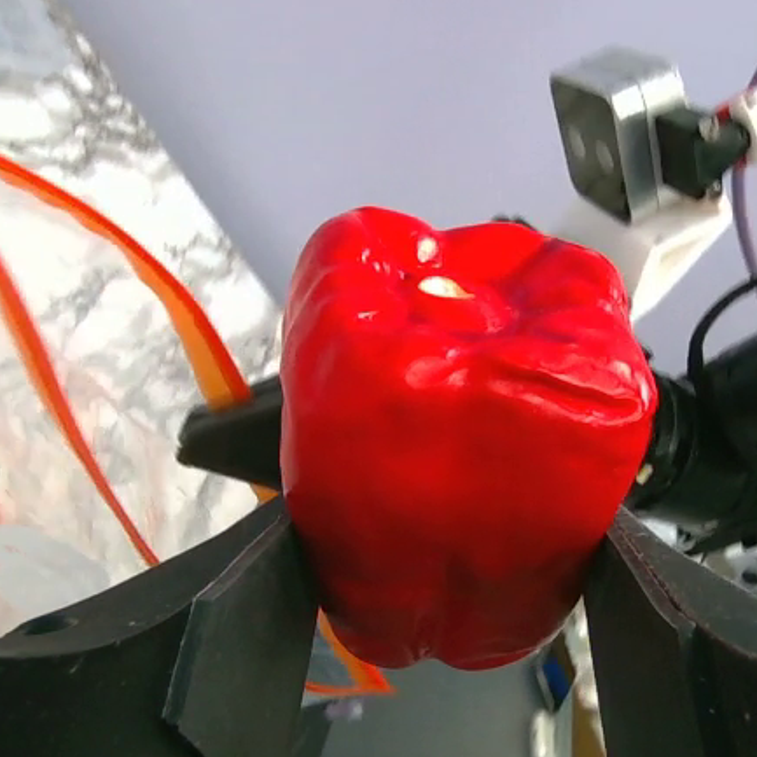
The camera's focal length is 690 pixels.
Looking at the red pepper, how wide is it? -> ~0.059 meters
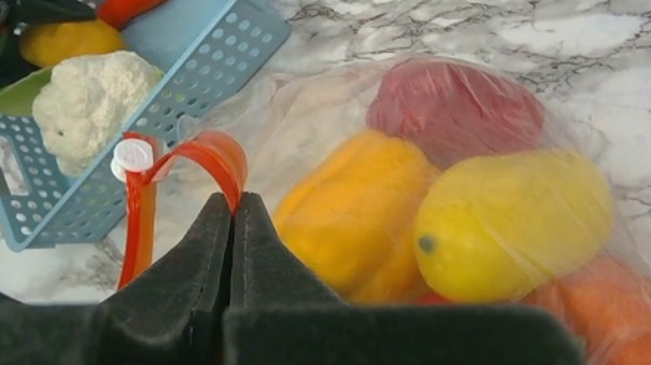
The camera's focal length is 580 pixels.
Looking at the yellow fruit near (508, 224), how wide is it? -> ~0.060 meters
